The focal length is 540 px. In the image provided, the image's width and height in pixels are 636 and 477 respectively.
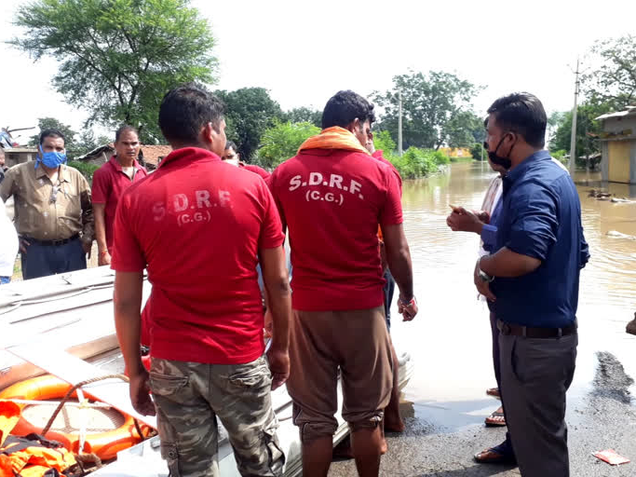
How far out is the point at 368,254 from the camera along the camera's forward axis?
7.64 feet

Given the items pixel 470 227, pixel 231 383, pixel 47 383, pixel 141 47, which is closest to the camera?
pixel 231 383

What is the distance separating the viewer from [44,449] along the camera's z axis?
7.10 feet

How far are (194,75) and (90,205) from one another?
22.6 m

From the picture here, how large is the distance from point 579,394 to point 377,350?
231 centimetres

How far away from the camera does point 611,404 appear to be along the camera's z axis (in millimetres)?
3709

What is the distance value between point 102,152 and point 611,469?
20398mm

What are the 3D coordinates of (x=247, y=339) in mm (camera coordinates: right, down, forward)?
(-238, 339, 1800)

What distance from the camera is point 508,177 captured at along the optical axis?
2173 millimetres

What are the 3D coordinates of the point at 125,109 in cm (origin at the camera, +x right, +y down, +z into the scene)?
(-918, -614, 2534)

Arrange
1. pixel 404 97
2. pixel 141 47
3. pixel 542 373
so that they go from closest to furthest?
pixel 542 373
pixel 141 47
pixel 404 97

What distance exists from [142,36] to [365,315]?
25.9m

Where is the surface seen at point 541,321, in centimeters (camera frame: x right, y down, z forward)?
(86, 32, 209)

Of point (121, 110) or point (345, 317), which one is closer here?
point (345, 317)

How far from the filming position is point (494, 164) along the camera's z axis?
2.36 meters

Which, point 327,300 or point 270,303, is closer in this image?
point 270,303

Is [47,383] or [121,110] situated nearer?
[47,383]

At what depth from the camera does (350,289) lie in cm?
228

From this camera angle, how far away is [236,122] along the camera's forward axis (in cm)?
4277

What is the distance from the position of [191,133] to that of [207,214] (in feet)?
1.04

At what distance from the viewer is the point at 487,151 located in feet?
7.72

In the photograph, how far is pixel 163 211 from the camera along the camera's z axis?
168cm

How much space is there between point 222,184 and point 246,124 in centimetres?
4347
